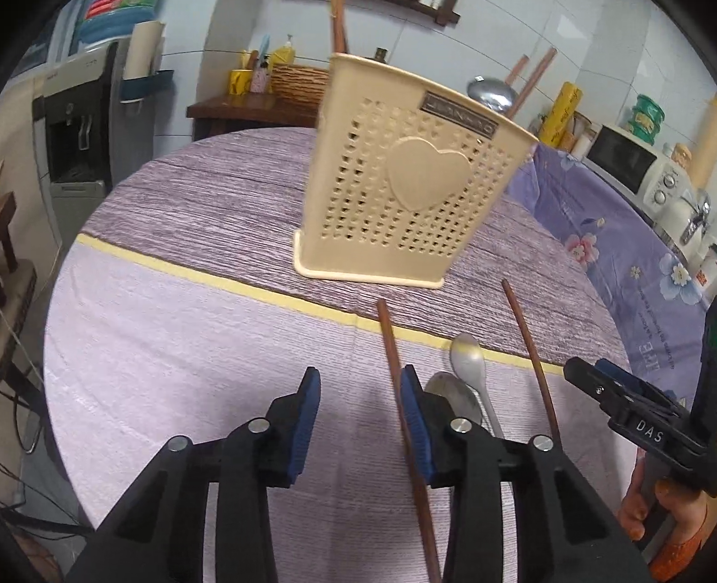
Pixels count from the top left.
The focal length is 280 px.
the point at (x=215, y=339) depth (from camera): 5.9in
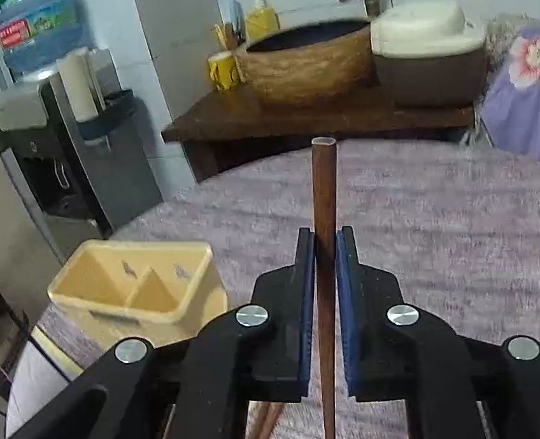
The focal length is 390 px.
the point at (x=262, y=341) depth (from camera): 3.1in
